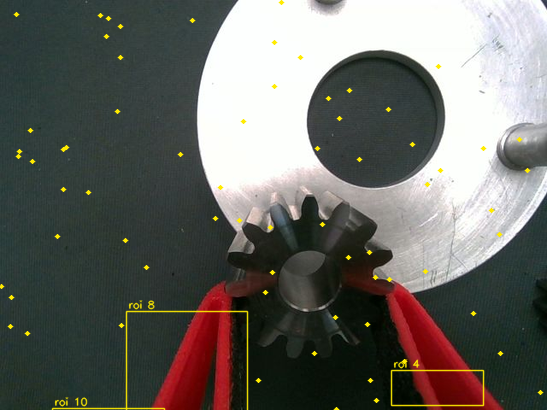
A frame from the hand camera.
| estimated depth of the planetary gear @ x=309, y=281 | 3.5 inches |
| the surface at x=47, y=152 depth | 5.7 inches |
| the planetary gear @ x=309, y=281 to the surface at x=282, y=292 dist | 0.4 inches |
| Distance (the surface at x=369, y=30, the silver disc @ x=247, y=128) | 2.3 inches |
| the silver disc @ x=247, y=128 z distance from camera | 5.2 inches |
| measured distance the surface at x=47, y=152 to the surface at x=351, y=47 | 5.4 inches |
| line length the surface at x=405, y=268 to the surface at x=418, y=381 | 3.0 inches |
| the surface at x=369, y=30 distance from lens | 4.9 inches |
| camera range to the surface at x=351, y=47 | 5.0 inches |
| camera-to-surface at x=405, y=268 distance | 5.3 inches |
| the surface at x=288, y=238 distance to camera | 3.1 inches |
